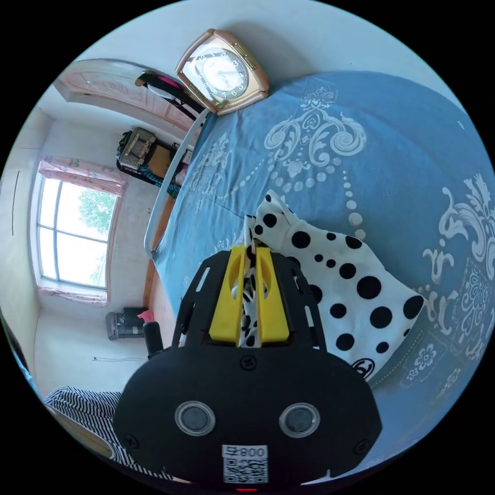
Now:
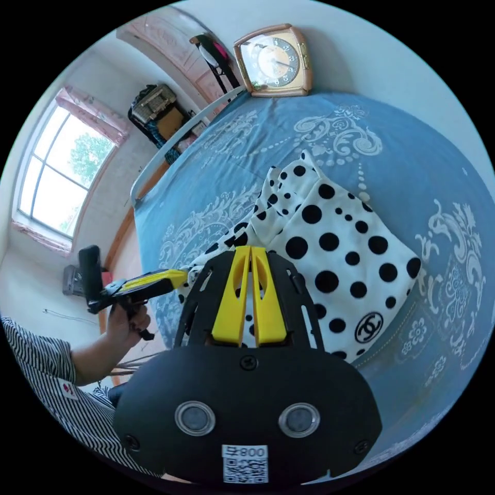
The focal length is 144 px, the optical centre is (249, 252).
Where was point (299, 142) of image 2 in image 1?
[273, 164]
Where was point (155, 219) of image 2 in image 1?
[173, 270]
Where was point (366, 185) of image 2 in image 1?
[356, 202]
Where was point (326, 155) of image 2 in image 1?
[304, 173]
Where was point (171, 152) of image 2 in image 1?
[171, 187]
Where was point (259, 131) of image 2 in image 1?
[233, 160]
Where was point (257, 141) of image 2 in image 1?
[234, 173]
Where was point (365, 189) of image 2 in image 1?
[356, 208]
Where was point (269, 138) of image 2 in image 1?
[245, 166]
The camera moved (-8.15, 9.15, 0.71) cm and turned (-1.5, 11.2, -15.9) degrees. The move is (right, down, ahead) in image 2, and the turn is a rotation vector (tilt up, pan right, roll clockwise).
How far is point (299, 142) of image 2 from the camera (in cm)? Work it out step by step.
Match in image 1: (273, 164)
Lens distortion: too large to triangulate
Depth ≈ 31.8 cm
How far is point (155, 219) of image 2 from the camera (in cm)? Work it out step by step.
Match in image 1: (173, 270)
Lens distortion: too large to triangulate
Depth ≈ 53.5 cm
